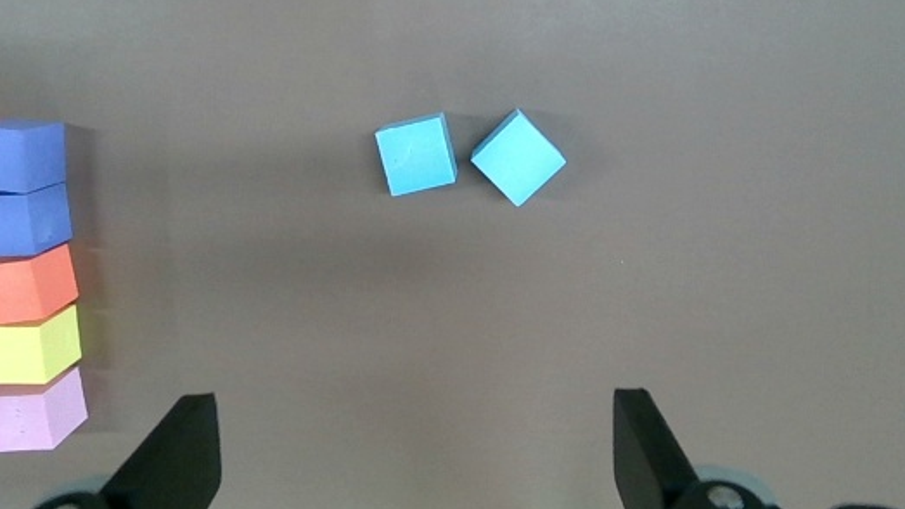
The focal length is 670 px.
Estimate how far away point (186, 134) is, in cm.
66.7
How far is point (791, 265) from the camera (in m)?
0.653
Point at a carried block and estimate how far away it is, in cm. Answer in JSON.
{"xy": [12, 224], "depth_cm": 62.9}
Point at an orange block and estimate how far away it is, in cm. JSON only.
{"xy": [28, 289], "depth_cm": 64.0}
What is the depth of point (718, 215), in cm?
64.9
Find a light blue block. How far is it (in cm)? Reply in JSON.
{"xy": [516, 156], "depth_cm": 59.8}
